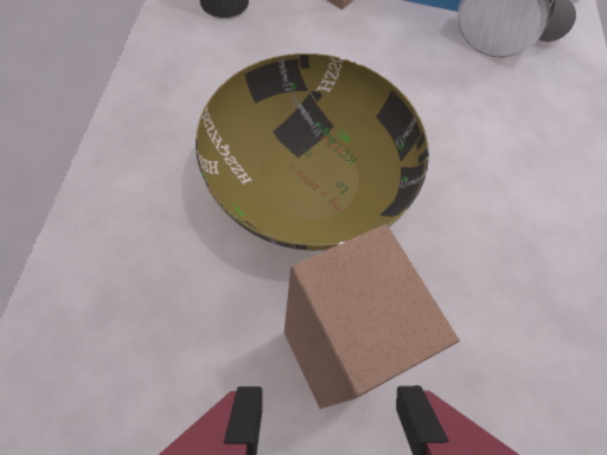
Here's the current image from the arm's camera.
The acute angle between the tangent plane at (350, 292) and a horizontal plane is 0 deg.
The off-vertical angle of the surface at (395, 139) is 39 deg.
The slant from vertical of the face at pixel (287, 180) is 90 deg.
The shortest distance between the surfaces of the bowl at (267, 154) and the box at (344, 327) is 1.1 in.
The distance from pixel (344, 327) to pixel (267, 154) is 9.3 in.
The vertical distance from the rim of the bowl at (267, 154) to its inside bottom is 2.1 in.
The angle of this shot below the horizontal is 65 deg.
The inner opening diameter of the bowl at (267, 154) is 6.9 in.
